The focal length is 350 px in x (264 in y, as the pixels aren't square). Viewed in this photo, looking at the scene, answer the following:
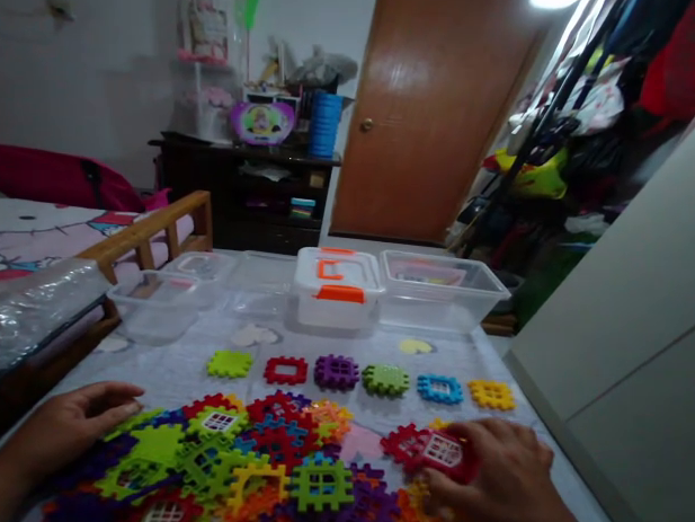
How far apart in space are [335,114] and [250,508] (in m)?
2.05

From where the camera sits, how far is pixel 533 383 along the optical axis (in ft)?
3.91

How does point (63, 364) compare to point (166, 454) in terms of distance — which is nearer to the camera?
point (166, 454)

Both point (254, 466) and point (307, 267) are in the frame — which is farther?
point (307, 267)

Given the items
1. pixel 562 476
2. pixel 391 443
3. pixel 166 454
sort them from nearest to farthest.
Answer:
1. pixel 166 454
2. pixel 391 443
3. pixel 562 476

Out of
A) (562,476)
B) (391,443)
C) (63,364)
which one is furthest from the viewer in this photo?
(562,476)

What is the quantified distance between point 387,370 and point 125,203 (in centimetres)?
123.8

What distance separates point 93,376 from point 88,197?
3.413 feet

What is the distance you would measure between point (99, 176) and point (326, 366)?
1.17 metres

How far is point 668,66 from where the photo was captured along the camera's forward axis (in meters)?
1.33

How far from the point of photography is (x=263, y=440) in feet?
1.01

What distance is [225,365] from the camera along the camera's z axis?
430mm

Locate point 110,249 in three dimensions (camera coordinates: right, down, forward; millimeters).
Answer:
(-419, -27, 594)

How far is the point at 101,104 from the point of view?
6.712ft

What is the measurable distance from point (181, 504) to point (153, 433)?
0.285 ft

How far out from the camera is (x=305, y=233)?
198.3cm

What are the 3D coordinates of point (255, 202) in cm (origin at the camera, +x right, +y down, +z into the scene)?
(-52.0, -43.1, 201.6)

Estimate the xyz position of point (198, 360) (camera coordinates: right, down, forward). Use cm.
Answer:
(-20.3, 18.0, 44.3)

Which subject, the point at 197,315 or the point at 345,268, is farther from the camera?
the point at 345,268

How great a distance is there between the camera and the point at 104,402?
1.048ft

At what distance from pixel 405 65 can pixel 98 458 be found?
103.11 inches

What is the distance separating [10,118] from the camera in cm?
187.8

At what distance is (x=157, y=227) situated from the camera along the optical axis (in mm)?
757
